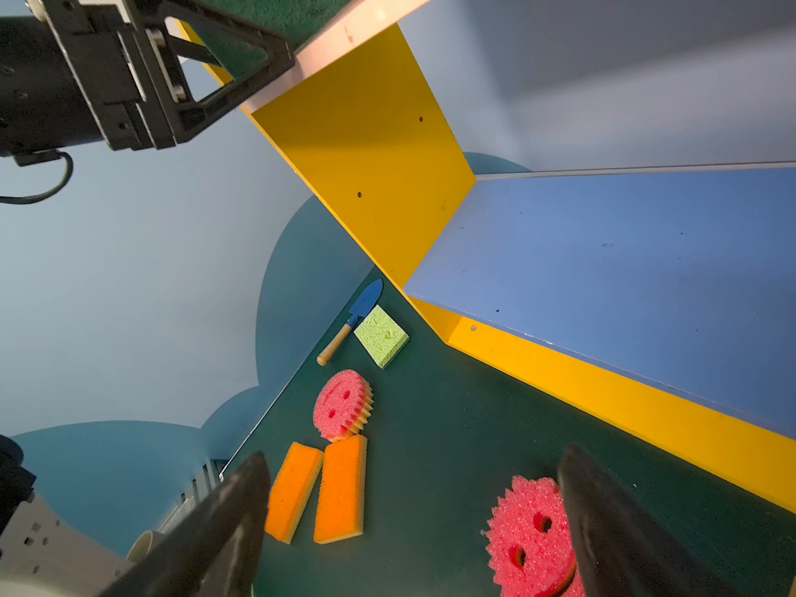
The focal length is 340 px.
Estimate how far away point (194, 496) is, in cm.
67.1
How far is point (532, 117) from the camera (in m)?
0.50
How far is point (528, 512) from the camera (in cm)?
31.6
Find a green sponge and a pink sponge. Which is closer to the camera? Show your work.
Green sponge: pixel (379, 332), depth ≈ 62.6 cm
Pink sponge: pixel (346, 399), depth ≈ 55.3 cm
Compare the depths: 55.3 < 62.6
Closer: pink sponge
